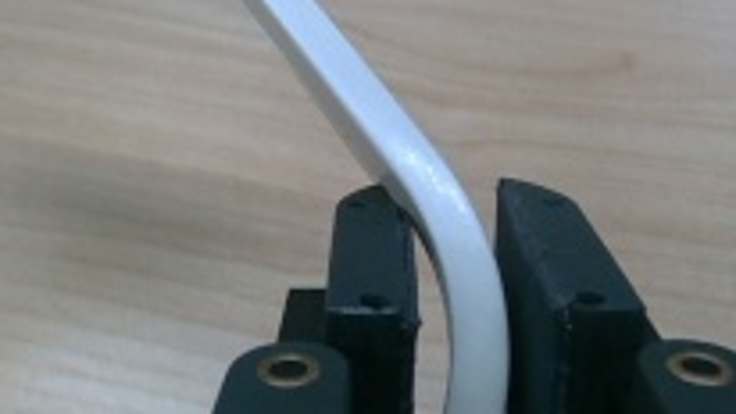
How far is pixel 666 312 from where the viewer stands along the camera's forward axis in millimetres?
180

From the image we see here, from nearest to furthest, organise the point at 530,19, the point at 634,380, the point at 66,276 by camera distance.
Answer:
the point at 634,380
the point at 66,276
the point at 530,19

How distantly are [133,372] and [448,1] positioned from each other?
15.6cm

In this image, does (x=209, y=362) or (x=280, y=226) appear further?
(x=280, y=226)

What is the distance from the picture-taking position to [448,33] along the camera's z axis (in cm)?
24.8

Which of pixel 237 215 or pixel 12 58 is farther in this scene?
pixel 12 58

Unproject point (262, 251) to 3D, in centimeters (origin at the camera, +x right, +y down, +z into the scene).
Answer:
(-2.7, 1.1, 19.8)

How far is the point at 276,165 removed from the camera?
217 mm

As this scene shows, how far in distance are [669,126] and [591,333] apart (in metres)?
0.161

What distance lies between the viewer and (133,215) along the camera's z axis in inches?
8.17

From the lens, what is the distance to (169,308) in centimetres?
18.9

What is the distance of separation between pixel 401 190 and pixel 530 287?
0.021 metres

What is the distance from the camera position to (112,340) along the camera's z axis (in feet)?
0.603

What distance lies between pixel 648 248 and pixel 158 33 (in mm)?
167

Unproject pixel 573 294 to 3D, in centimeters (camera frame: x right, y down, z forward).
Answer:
(2.0, 0.9, 7.6)

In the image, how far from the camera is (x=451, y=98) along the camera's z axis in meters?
0.229

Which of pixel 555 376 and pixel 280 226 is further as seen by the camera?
pixel 280 226

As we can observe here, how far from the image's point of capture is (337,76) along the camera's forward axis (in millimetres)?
101

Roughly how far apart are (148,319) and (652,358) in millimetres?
140

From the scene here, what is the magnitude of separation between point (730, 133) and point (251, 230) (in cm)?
13.5

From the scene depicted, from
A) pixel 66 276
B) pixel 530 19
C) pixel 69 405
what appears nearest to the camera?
pixel 69 405

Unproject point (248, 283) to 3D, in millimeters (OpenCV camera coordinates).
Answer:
(-29, 19, 192)

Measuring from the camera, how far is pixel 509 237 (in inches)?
3.71
